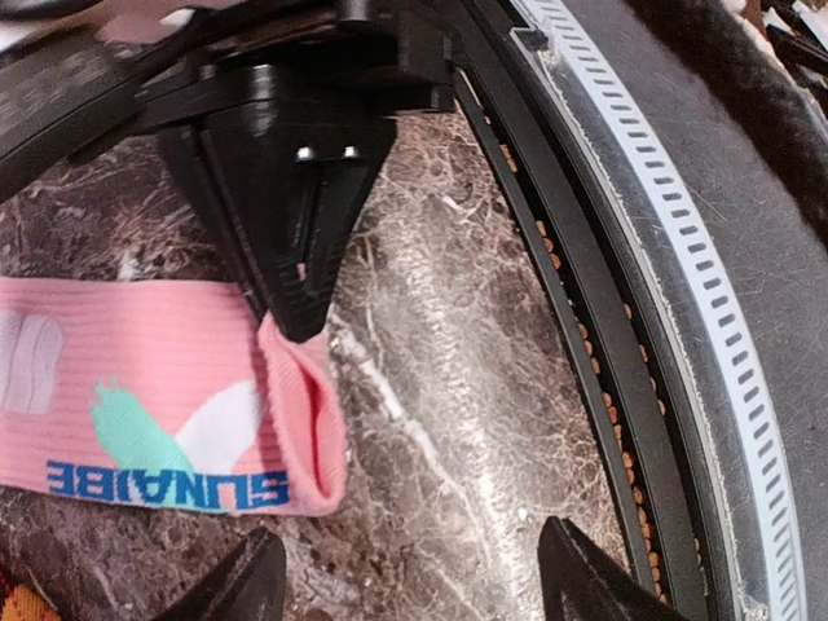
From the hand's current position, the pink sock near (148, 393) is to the left.
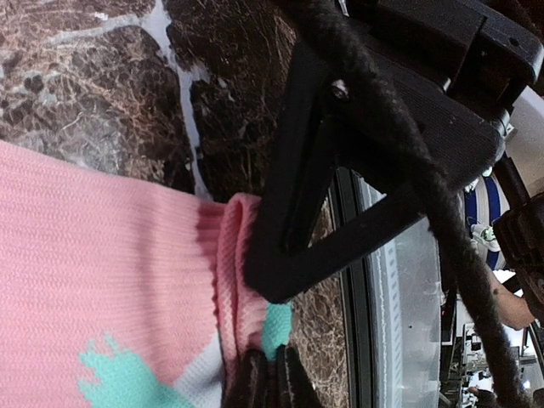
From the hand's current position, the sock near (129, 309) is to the left.
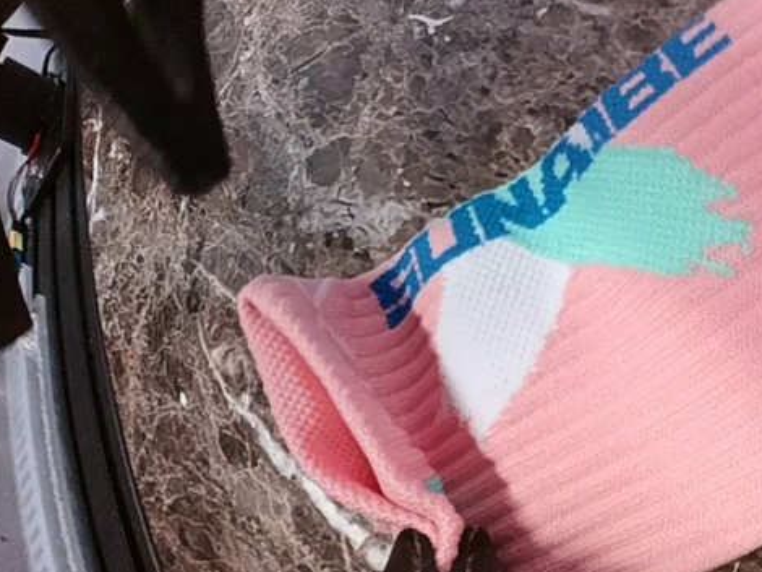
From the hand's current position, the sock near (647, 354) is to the right.
